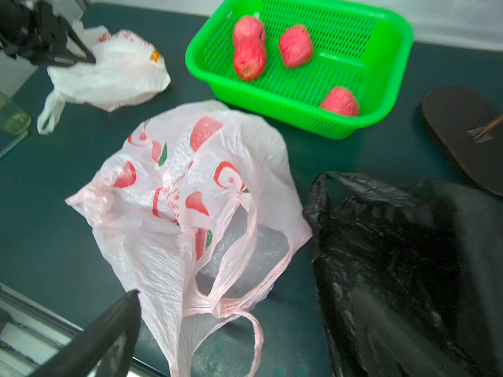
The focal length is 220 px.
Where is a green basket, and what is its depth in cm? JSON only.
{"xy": [396, 42], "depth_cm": 39.2}
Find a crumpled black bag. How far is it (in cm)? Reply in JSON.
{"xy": [396, 258], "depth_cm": 31.4}
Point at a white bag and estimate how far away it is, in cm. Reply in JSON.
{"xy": [115, 76], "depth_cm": 43.4}
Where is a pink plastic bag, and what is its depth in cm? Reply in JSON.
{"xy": [179, 192], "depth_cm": 29.1}
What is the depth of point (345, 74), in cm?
47.3
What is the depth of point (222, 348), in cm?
30.8
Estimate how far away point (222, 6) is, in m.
0.45
